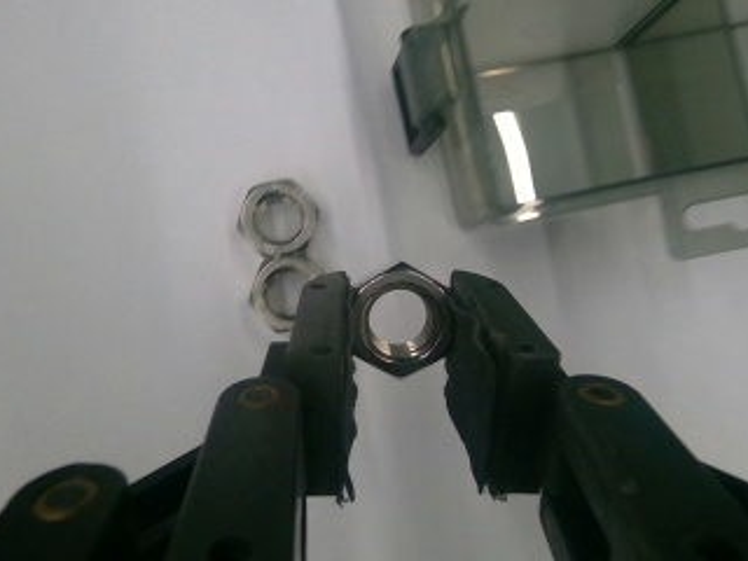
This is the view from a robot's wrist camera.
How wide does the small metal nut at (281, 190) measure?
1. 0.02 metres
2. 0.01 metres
1.

